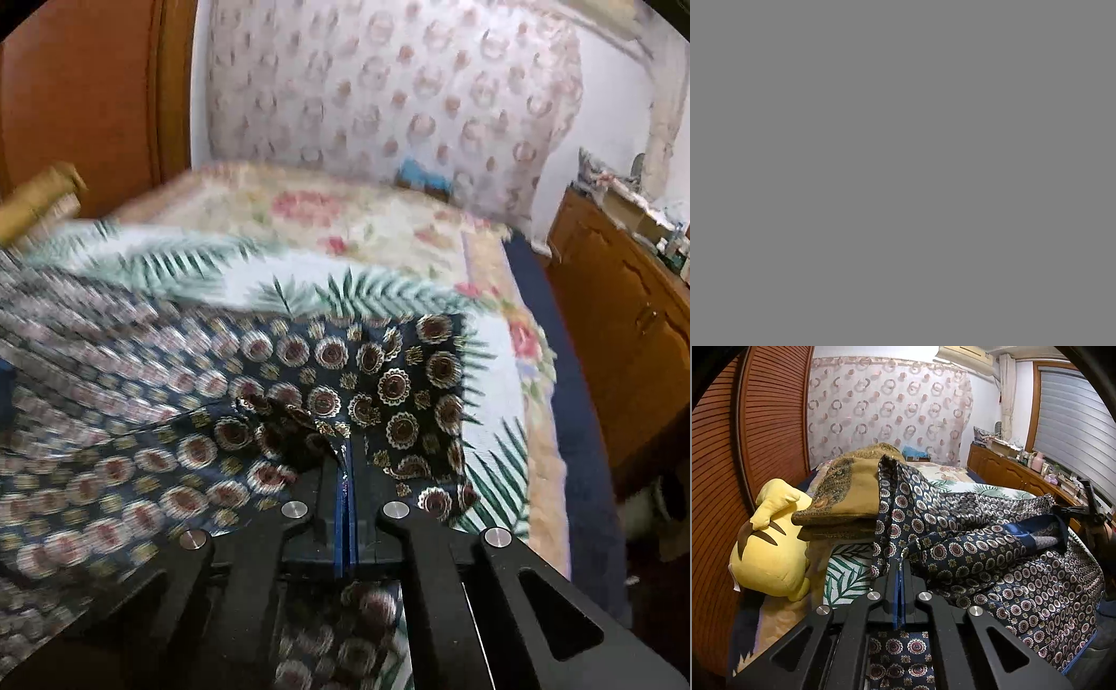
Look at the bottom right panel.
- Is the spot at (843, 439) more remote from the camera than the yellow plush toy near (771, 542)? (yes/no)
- Yes
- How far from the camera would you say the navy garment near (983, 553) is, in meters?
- 0.139 meters
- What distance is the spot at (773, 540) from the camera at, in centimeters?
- 30.7 centimeters
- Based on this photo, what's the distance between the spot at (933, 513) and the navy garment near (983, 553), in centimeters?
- 7.2 centimeters
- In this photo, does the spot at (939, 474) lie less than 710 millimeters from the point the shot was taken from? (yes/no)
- No
